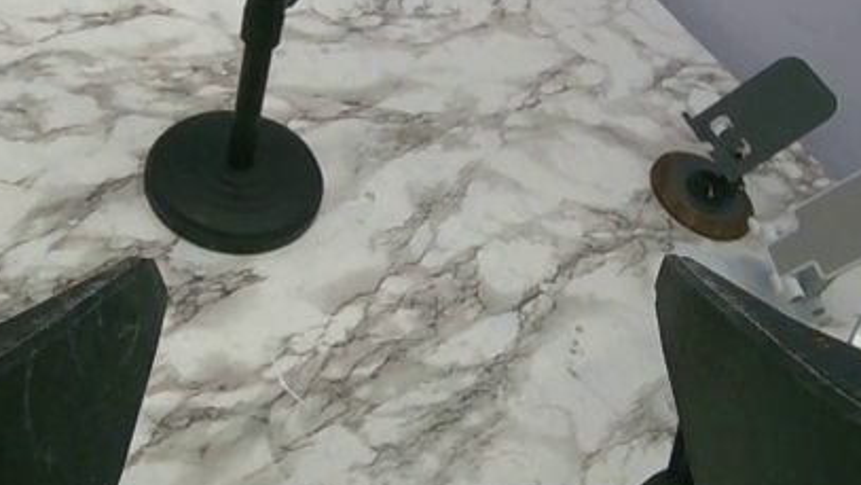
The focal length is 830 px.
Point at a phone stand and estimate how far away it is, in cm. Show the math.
Pixel: (785, 98)
Edges: (681, 221), (799, 60)
Span in the image = sqrt((799 - 681)**2 + (221 - 60)**2) = 200 px
Real span ~ 15.2 cm
Distance = focal length * real span / span in the image = 830 * 15.2 / 200 = 63.1 cm
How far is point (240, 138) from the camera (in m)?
0.505
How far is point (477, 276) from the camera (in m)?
0.554
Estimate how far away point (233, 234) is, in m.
0.495
